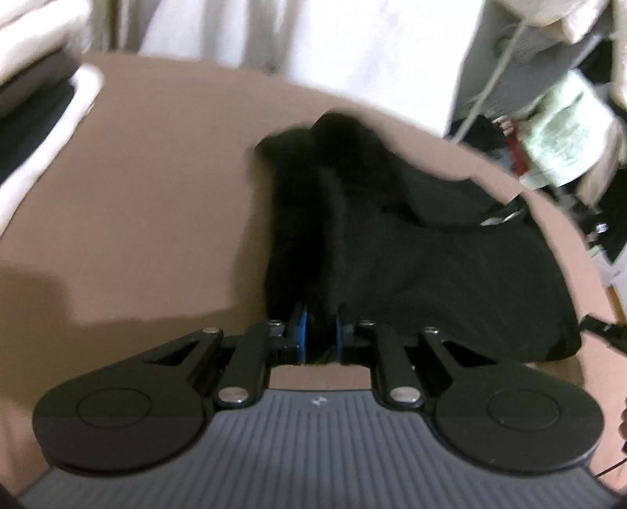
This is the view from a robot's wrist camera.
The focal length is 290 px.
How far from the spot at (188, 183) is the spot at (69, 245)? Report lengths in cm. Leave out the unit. 12.4
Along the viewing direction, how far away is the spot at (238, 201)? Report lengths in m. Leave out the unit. 0.250
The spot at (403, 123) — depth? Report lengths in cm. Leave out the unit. 48.2
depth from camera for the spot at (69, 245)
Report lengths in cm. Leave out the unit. 16.8
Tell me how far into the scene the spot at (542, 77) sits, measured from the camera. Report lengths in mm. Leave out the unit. 543
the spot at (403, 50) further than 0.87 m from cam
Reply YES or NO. NO
